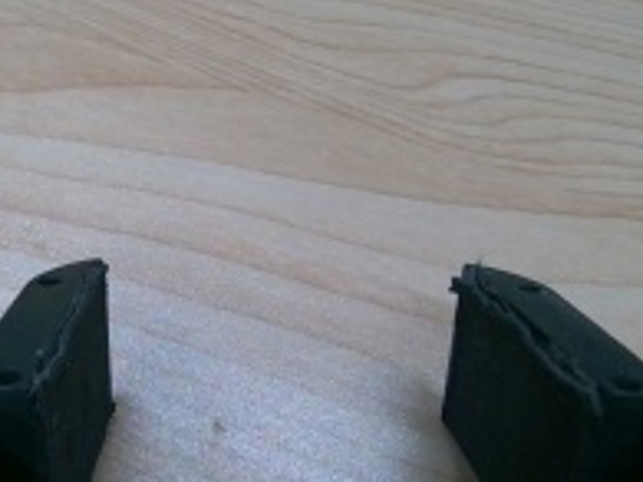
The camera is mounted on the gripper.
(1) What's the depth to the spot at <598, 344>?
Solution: 0.072 m
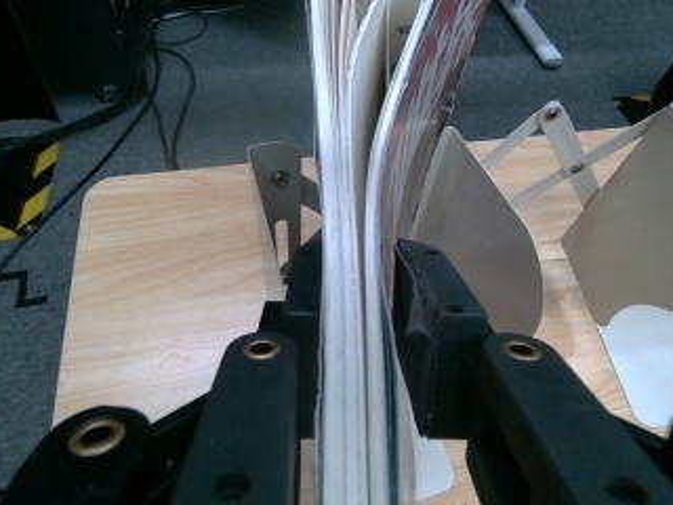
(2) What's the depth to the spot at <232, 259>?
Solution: 0.355 m
